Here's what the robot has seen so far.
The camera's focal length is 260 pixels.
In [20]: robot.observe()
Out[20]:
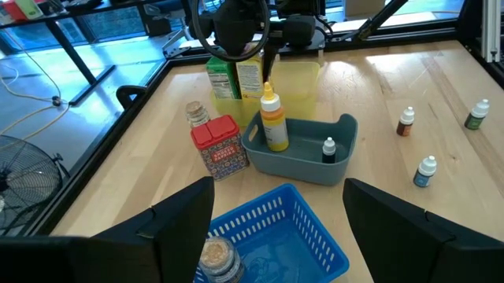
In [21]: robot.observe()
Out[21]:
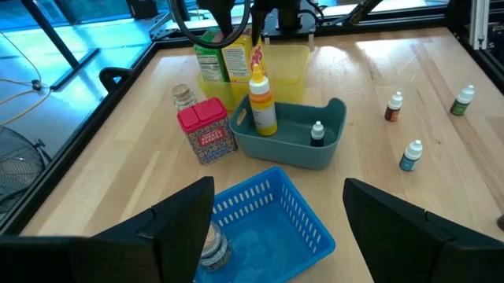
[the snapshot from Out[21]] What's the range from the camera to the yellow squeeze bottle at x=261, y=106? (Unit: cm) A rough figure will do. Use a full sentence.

The camera is separated from the yellow squeeze bottle at x=261, y=106 by 37 cm.

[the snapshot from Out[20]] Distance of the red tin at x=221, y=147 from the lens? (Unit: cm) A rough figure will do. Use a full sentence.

Measured from the camera, the red tin at x=221, y=147 is 36 cm away.

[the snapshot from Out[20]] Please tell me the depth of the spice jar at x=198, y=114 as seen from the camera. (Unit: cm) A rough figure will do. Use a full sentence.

The spice jar at x=198, y=114 has a depth from the camera of 46 cm.

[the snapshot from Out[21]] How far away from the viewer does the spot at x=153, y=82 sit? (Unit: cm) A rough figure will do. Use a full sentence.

The distance from the camera to the spot at x=153, y=82 is 59 cm.

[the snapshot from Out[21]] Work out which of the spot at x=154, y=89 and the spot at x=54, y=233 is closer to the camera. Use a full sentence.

Of the spot at x=54, y=233 and the spot at x=154, y=89, the one nearer the lens is the spot at x=54, y=233.

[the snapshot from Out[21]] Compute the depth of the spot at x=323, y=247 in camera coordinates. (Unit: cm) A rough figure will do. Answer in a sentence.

The distance from the camera to the spot at x=323, y=247 comes out to 25 cm.

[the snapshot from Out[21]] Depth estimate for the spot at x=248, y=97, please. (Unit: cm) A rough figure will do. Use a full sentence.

From the lens, the spot at x=248, y=97 is about 40 cm away.

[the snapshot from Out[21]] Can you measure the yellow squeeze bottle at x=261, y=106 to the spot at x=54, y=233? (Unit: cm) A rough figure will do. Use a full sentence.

The distance of the yellow squeeze bottle at x=261, y=106 from the spot at x=54, y=233 is about 34 cm.

